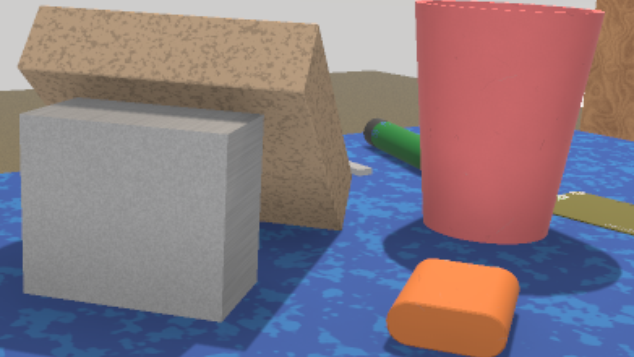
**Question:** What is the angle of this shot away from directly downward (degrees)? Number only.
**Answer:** 77

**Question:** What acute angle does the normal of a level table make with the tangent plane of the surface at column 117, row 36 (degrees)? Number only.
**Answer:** 39

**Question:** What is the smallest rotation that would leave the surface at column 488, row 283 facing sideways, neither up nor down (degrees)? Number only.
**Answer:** 89

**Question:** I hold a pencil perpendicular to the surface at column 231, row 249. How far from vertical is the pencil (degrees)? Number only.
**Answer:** 90

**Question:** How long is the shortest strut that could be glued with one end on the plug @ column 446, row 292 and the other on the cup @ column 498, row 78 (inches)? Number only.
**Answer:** 2.3

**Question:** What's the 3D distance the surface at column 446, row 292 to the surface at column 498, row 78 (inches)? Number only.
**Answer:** 4.7

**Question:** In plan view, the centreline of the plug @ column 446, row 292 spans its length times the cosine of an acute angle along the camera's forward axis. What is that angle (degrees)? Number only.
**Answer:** 16

